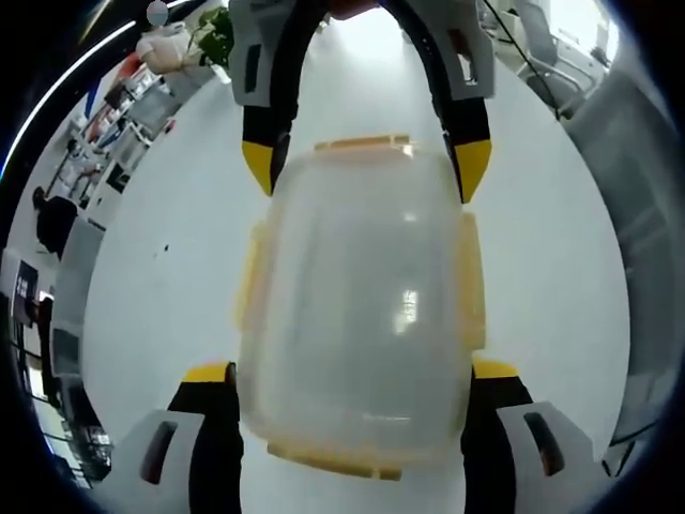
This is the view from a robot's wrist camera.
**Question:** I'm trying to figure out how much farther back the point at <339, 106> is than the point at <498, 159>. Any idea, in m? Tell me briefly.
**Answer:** Just about 0.086 m.

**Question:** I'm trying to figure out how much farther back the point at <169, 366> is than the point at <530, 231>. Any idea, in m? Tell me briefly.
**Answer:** Just about 0.029 m.

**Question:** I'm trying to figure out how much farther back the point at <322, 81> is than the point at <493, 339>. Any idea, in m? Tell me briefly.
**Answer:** Just about 0.191 m.

